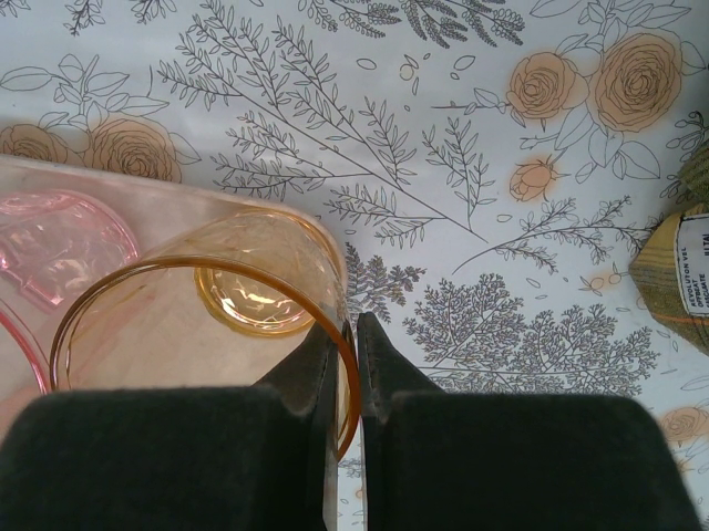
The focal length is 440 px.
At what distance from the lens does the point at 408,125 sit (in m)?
0.184

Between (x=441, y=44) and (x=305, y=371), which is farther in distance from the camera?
(x=441, y=44)

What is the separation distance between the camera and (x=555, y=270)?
21.4cm

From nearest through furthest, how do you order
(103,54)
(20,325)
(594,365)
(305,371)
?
(305,371) → (103,54) → (20,325) → (594,365)

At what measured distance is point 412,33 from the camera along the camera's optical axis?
0.171 metres

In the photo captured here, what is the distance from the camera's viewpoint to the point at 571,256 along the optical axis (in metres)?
0.211

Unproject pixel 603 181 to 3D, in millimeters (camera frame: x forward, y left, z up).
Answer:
(197, -113, 37)

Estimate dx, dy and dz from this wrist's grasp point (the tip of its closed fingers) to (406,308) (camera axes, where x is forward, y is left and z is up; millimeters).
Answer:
(68, -26, -3)

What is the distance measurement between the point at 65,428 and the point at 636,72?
0.730ft

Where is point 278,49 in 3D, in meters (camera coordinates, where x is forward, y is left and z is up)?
(0.170, 0.031, 0.084)

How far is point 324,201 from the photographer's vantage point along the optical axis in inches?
7.65

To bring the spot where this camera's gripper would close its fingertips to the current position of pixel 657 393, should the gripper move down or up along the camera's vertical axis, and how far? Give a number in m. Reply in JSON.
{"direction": "down", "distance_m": 0.055}

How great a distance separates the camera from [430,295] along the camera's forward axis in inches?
8.49

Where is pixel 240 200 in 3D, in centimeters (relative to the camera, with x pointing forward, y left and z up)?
(18.3, 4.9, 2.7)

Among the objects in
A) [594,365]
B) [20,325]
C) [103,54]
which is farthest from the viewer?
[594,365]

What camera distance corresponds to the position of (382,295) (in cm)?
21.4

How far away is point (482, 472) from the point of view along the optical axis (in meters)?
0.032

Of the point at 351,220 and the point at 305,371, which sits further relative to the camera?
the point at 351,220

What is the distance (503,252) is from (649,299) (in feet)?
0.236

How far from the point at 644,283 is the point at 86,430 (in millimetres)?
233

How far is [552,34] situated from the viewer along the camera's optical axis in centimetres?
17.3

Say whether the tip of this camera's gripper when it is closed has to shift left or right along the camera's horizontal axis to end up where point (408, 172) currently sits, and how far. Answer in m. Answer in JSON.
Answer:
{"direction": "right", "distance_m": 0.024}

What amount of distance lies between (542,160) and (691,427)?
19.8 cm

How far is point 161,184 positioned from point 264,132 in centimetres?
4.7

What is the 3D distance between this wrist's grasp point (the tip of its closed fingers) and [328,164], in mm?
74

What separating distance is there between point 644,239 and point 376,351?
175 mm

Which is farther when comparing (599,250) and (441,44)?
(599,250)
